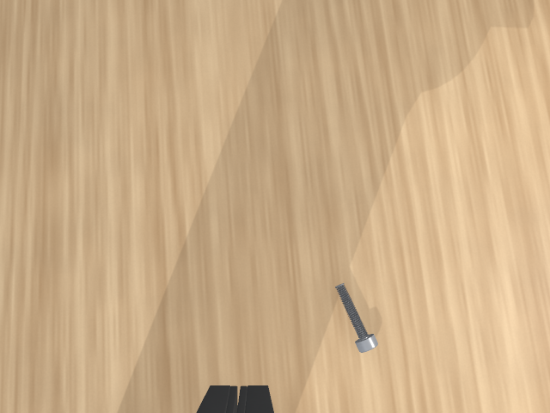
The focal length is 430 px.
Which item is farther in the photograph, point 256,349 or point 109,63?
point 109,63

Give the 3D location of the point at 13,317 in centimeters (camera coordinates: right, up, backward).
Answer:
(-12.6, -5.3, -20.6)

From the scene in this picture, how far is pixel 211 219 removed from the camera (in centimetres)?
21.3

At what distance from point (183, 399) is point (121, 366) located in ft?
0.109

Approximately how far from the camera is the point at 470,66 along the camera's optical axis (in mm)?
226

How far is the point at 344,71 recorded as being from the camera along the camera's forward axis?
0.226 m

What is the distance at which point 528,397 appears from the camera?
0.640 feet

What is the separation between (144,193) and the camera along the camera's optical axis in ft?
0.709

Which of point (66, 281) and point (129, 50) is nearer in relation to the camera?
point (66, 281)

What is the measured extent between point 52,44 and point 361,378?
0.235 metres

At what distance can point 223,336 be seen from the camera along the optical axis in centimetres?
20.3

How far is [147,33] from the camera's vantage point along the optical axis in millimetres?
233

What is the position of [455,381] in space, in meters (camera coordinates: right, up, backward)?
(0.083, -0.081, -0.197)

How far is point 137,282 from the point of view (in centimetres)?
20.8

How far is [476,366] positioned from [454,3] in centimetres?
18.8

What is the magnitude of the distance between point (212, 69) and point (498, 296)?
7.22 inches

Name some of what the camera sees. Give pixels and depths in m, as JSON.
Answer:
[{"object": "bolt", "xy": [355, 317], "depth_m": 0.197}]
